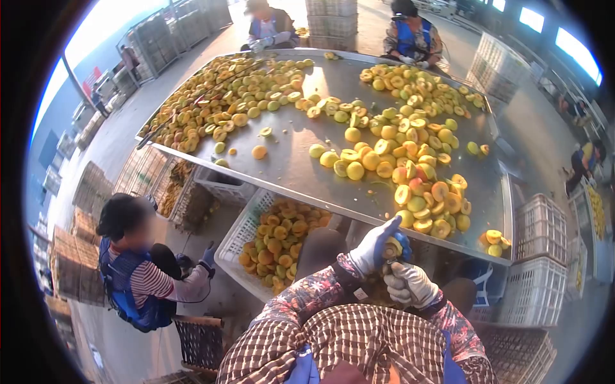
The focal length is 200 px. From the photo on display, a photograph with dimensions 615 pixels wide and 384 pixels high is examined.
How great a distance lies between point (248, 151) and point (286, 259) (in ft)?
1.554

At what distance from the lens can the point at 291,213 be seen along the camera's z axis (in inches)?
34.73

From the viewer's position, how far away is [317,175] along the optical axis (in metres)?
0.679

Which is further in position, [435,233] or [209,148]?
[209,148]

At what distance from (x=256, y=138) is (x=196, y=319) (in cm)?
81.1

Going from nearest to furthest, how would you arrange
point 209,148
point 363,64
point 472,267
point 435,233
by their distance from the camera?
point 435,233, point 472,267, point 209,148, point 363,64

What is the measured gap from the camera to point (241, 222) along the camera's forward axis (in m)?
0.778

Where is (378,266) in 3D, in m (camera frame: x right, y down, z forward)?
(0.117, 0.152, 0.411)

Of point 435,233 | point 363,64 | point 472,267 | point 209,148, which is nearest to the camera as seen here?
point 435,233

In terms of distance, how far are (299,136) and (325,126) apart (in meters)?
0.124

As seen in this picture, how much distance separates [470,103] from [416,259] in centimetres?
104.2

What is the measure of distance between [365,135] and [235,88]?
801 millimetres

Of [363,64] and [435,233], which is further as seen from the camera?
[363,64]

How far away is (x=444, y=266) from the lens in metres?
0.879

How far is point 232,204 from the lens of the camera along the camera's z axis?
1.058 metres

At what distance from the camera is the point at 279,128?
802 mm

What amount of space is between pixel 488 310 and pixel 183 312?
1615 millimetres

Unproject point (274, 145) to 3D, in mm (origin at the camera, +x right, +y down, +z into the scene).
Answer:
(-210, -218, 766)

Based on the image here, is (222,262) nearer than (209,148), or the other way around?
(222,262)

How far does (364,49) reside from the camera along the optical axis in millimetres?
1934

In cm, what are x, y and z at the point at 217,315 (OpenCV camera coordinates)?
(-59.2, 63.6, 81.2)

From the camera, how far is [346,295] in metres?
0.385

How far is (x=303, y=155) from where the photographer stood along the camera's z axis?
723mm
